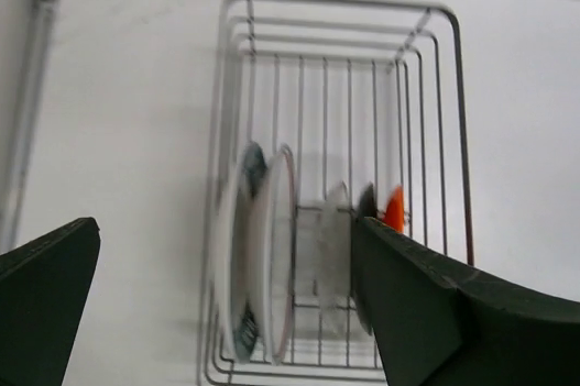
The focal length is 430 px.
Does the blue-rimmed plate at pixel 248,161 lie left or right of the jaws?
right
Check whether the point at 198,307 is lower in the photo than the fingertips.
yes
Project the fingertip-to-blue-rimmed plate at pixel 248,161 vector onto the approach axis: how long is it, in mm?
166 mm
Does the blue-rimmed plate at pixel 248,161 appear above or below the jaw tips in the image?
above
